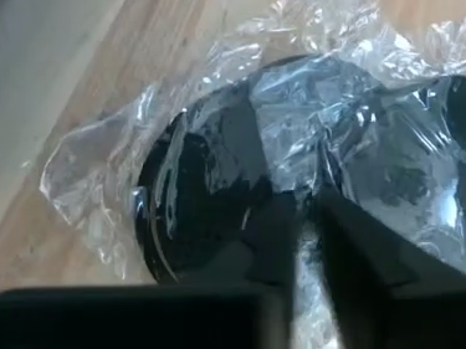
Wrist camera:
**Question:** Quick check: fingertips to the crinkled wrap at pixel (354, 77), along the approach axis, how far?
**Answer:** 0.033 meters

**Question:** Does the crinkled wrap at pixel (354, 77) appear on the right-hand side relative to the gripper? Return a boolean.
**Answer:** true

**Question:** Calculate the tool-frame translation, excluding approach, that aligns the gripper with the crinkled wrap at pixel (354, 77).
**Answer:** right: 0.019 meters, up: 0.027 meters

